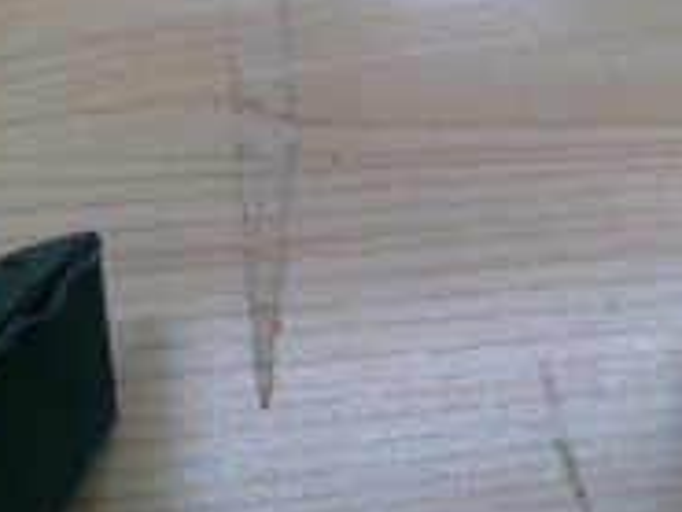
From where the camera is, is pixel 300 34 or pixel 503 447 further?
pixel 300 34

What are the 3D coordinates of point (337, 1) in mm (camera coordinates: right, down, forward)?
(0, -42, 131)

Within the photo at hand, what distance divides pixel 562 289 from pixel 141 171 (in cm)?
6.2

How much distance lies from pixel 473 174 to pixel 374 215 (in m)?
0.02

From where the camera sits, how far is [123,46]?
128mm

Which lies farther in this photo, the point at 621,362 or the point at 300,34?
the point at 300,34

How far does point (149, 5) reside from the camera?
0.13 meters

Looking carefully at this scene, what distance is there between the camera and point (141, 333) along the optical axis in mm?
107

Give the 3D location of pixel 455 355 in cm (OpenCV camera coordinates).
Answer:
(1.5, 1.3, 10.4)

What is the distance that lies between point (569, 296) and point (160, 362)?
5.5cm

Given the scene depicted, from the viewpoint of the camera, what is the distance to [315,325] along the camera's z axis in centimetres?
10.6

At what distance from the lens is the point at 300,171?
4.58 inches

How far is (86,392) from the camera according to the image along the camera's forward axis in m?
0.08

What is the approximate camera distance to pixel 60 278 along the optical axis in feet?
0.27

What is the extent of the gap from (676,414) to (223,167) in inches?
2.76

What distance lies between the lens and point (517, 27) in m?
0.13

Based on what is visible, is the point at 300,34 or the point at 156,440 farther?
the point at 300,34

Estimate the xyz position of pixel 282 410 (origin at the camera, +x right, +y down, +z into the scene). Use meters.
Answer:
(-0.007, 0.019, 0.101)

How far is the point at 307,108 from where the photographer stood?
121 mm

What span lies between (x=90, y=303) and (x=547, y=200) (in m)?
0.06

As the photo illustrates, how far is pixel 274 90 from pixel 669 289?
0.211 feet
